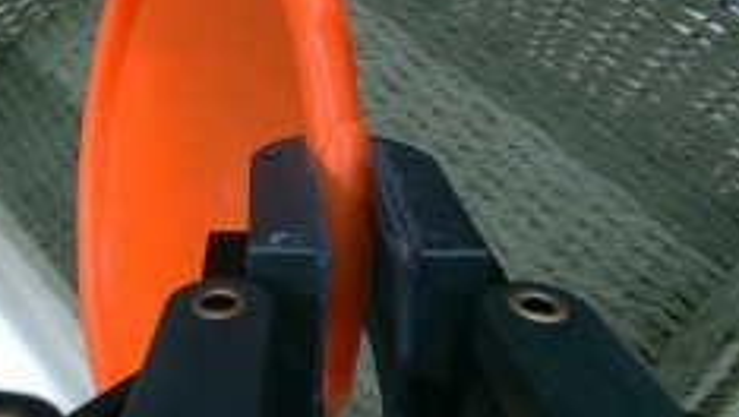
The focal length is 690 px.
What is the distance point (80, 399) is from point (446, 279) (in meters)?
0.31

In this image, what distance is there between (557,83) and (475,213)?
0.09 meters

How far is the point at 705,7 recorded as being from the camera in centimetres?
29.4

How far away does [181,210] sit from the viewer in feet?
0.70

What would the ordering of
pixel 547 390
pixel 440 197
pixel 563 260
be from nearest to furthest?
pixel 547 390 → pixel 440 197 → pixel 563 260

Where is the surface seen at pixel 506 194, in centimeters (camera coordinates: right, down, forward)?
(7.0, -0.8, 37.2)

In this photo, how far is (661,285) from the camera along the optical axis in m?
0.36

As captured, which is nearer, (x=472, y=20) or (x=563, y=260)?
(x=563, y=260)

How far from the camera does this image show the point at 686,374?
29.9 centimetres

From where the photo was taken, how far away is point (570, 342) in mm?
68

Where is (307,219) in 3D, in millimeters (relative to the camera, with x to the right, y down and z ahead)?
(-7, 1, 81)

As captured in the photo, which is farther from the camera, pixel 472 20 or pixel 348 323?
pixel 472 20

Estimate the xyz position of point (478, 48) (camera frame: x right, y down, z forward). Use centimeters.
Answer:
(6.1, -9.2, 39.9)

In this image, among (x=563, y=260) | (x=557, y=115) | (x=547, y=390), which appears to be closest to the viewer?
(x=547, y=390)

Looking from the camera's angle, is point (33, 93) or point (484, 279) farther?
point (33, 93)

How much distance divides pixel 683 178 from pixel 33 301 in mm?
345

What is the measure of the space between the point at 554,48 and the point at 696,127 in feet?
0.25

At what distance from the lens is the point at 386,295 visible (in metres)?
0.09

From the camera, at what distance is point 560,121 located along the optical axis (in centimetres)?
38.6

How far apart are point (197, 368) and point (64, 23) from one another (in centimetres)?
40.1

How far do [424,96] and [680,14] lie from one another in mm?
132

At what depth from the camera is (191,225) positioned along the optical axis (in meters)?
0.21

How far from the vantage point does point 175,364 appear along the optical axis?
61 millimetres
